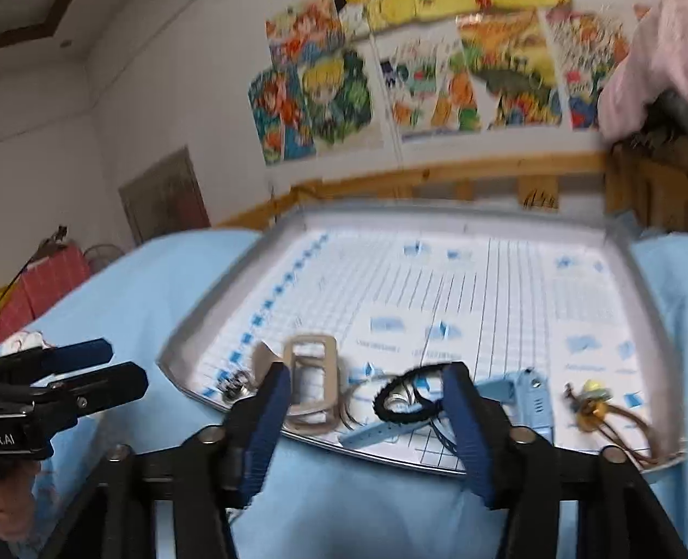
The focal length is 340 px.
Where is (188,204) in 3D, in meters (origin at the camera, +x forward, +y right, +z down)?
(1.567, -0.803, -0.386)

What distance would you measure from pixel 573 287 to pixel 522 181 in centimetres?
71.7

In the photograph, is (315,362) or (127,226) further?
(127,226)

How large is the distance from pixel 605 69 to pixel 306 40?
0.953 m

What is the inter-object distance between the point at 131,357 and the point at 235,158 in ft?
3.997

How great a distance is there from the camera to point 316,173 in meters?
1.162

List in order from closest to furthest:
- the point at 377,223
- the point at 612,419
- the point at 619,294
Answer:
the point at 612,419 → the point at 619,294 → the point at 377,223

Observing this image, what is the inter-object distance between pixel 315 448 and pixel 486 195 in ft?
2.967

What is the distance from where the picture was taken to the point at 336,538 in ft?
0.422

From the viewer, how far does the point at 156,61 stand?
1.260 meters

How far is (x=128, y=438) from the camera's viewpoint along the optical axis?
0.673 ft

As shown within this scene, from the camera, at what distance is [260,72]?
1.068 m

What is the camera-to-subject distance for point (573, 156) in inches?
28.18

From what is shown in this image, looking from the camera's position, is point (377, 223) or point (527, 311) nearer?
point (527, 311)

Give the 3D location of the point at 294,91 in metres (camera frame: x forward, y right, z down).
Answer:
(1.048, -0.181, -0.664)

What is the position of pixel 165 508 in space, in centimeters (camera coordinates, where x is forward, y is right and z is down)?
(15.3, -11.6, 14.3)

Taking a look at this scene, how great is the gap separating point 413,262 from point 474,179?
28.15 inches

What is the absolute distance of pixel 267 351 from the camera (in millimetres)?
197

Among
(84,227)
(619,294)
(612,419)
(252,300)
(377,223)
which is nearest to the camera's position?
(612,419)

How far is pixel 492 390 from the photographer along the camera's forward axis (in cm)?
15.6

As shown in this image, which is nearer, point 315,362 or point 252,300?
point 315,362

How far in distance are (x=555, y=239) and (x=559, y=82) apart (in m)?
0.753

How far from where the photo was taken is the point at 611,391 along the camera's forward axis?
148 mm
